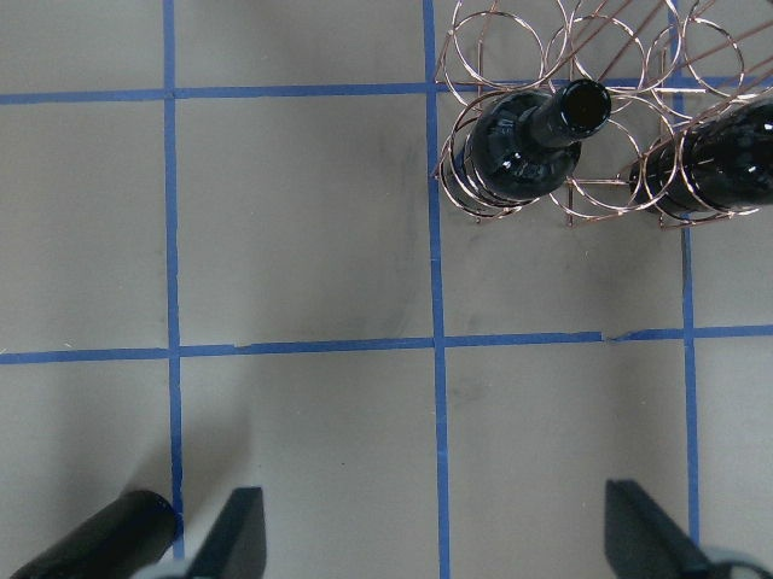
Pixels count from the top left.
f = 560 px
Operator: What move in the plane normal to the approach direction makes the tool tip face the bottle near column 728, row 151 head-on? I need it in cm. Answer in a sentence.
Robot: Shift it 21.8 centimeters to the right and 13.2 centimeters up.
Operator: What's the along-axis gap between the gripper tips and the bottle near column 728, row 151? I need it in cm. Tell me briefly.
Robot: 23.0 centimeters.
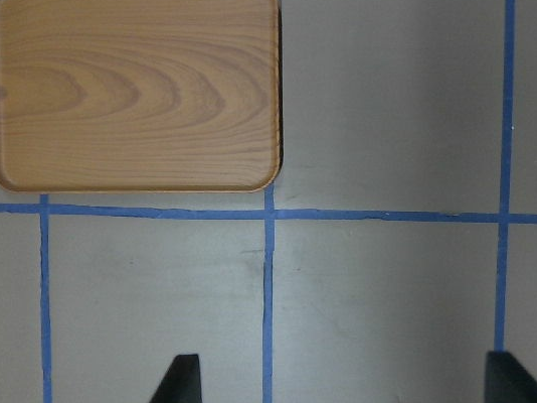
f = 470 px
Operator: What move in the plane normal to the approach direction makes the tool tip face the tray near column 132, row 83 head-on? I need it in cm. Answer in a sentence.
Robot: Shift it 19.2 centimeters to the left and 14.0 centimeters up.
Operator: What's the along-axis gap between the gripper tips and the tray? I need it in cm. Tell me briefly.
Robot: 34.2 centimeters.
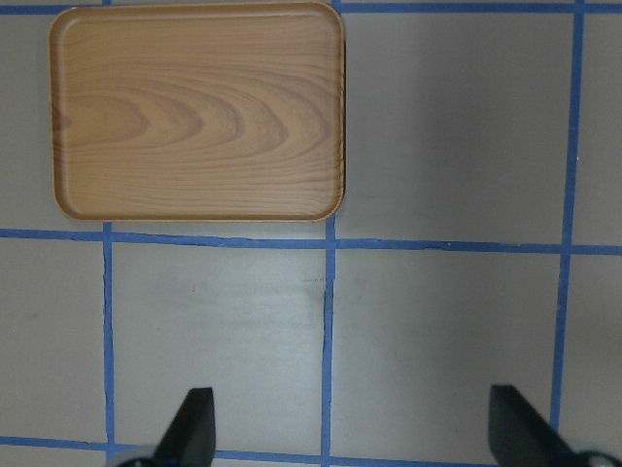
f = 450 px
Operator: What move in the plane normal to the approach direction makes the tool tip face the tray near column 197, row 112 head-on? I need it in cm. Answer in a sentence.
Robot: Shift it 13.4 centimeters to the left and 15.2 centimeters up.
Operator: What's the along-axis gap between the gripper tips and the tray? I need it in cm. Tell me briefly.
Robot: 32.9 centimeters.
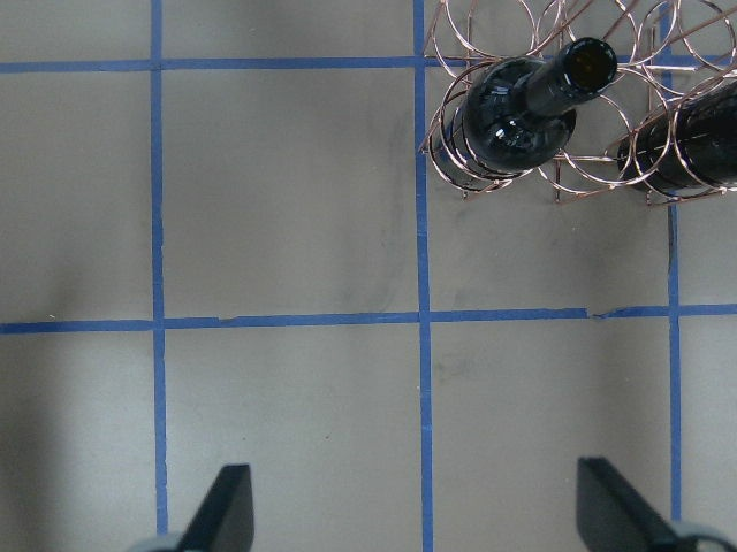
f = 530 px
Operator: What move in the plane normal to the approach direction makes the tool tip face the bottle near column 513, row 121 head-on? I need it in cm. Answer in a sentence.
Robot: Shift it 7.2 centimeters to the right and 13.6 centimeters up.
Operator: What's the along-axis gap between the gripper tips and the bottle near column 513, row 121? I need it in cm. Tell me briefly.
Robot: 16.9 centimeters.
